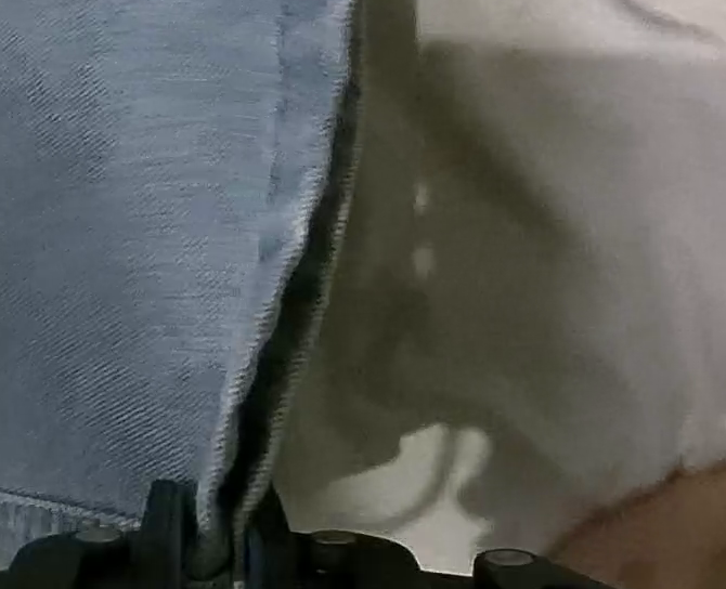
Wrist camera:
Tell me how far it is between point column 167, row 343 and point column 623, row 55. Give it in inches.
6.1 inches

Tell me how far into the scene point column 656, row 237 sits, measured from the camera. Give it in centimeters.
23.5 centimeters

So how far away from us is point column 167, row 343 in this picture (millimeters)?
137 millimeters

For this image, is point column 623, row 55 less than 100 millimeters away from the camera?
no

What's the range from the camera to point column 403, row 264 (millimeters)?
238 millimeters

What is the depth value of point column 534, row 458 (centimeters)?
26.4 centimeters

